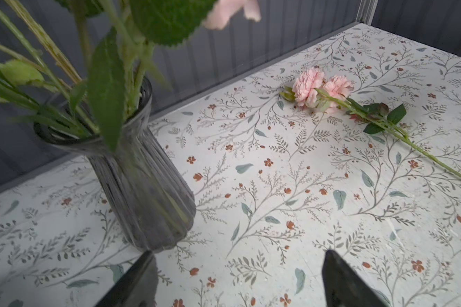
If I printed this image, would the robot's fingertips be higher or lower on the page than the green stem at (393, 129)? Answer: Lower.
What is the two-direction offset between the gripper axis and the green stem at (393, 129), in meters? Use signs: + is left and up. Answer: [-0.288, -0.105]
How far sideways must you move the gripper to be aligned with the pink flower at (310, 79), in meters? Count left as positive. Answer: -0.140
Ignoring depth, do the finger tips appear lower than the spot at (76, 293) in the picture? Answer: No.
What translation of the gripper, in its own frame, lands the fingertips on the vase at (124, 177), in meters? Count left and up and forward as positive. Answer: [0.108, -0.049, 0.116]
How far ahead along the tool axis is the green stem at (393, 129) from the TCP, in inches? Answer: 12.7
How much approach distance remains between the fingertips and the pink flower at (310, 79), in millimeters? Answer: 376
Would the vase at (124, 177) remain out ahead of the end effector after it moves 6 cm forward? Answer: Yes.
